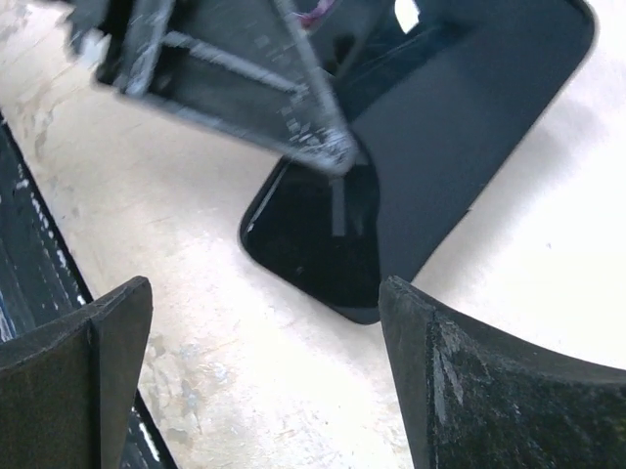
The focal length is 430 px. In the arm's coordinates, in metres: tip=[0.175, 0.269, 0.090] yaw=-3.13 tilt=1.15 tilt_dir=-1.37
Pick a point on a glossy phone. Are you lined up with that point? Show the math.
Glossy phone: pixel (307, 243)
Spot straight below the gripper: (296, 293)
Error right in the picture ≈ 0.007 m
Error up in the picture ≈ 0.020 m
Picture right, in the arm's axes = (cos(yaw), sin(yaw)) = (cos(-3.13), sin(-3.13)) = (-1.000, -0.012)
Picture up, in the arm's axes = (-sin(yaw), cos(yaw)) = (0.012, -1.000)
Move = error right × picture right + error up × picture up = 0.007 × (-1.000, -0.012) + 0.020 × (0.012, -1.000) = (-0.007, -0.020) m
Target = tip + move = (0.175, 0.269) + (-0.007, -0.020) = (0.168, 0.249) m
Distance to move = √((-0.007)² + (-0.020)²) = 0.021 m
Lined up (within 0.02 m)? 0.021 ≥ 0.02, so no
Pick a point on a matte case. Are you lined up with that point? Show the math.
Matte case: pixel (455, 127)
Spot straight below the gripper: (296, 293)
Error right in the picture ≈ 0.068 m
Error up in the picture ≈ 0.059 m
Picture right, in the arm's axes = (cos(yaw), sin(yaw)) = (cos(-3.13), sin(-3.13)) = (-1.000, -0.012)
Picture up, in the arm's axes = (-sin(yaw), cos(yaw)) = (0.012, -1.000)
Move = error right × picture right + error up × picture up = 0.068 × (-1.000, -0.012) + 0.059 × (0.012, -1.000) = (-0.067, -0.060) m
Target = tip + move = (0.175, 0.269) + (-0.067, -0.060) = (0.108, 0.209) m
Distance to move = √((-0.067)² + (-0.060)²) = 0.090 m
Lined up (within 0.02 m)? 0.090 ≥ 0.02, so no
